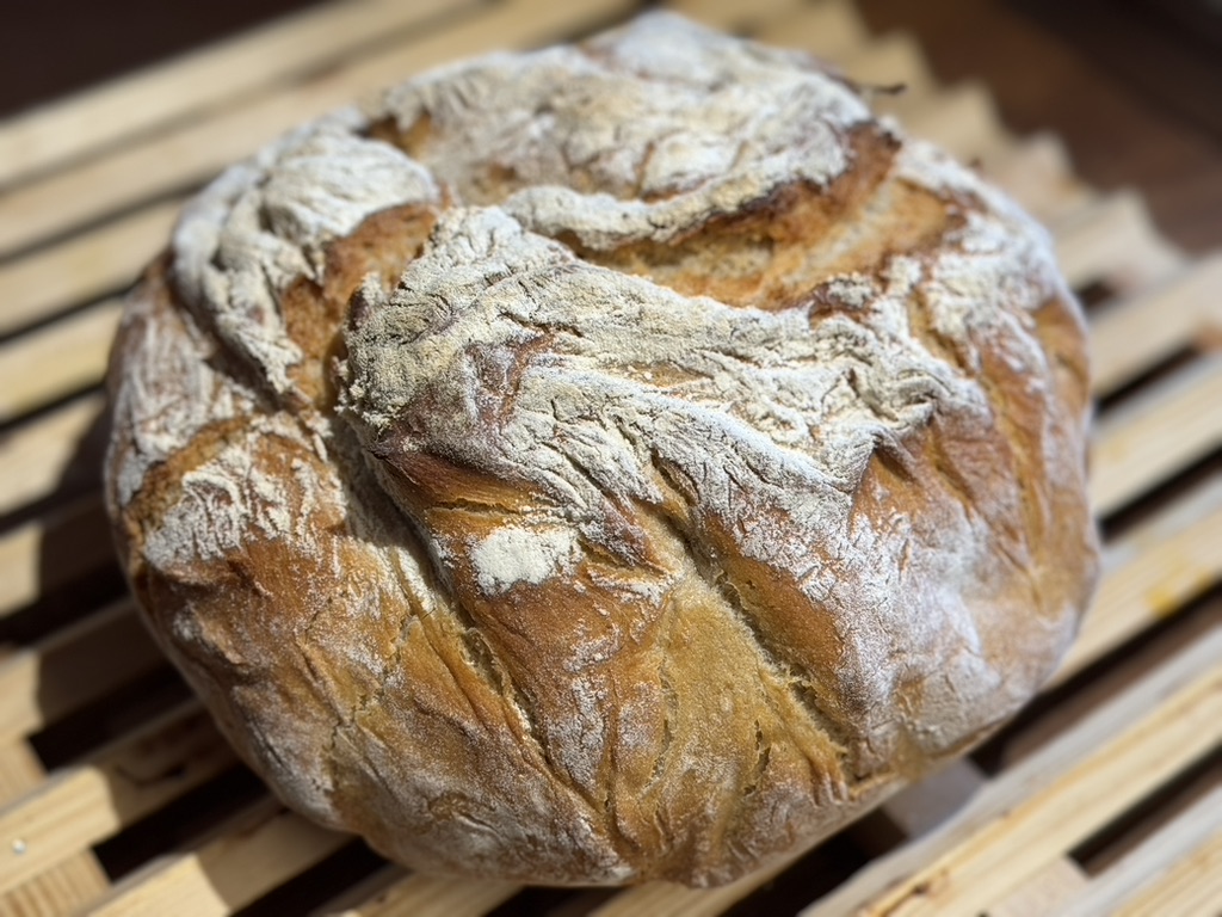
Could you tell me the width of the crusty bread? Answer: 25.0cm
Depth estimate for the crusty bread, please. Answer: 44.1cm
